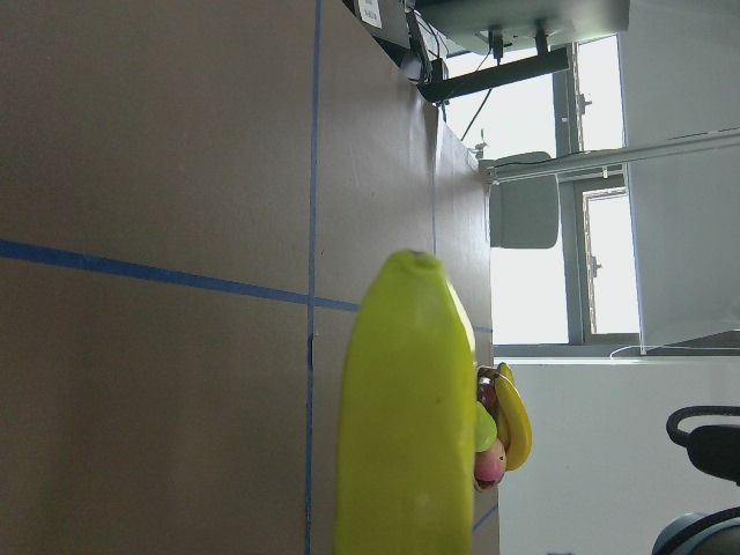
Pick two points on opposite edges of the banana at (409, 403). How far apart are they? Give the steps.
Actual size ≈ 3.3 cm
Edges: (341, 401), (474, 406)
Size in the image = sqrt((474 - 341)^2 + (406 - 401)^2) = 133 px
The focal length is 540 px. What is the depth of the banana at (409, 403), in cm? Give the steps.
Depth = focal length * actual size / size in the image = 540 * 3.3 / 133 = 13.4 cm
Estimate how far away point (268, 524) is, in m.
0.502
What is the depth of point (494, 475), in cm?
97.8
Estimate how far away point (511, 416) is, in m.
0.993
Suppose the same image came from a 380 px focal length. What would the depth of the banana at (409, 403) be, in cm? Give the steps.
Depth = focal length * actual size / size in the image = 380 * 3.3 / 133 = 9.4 cm
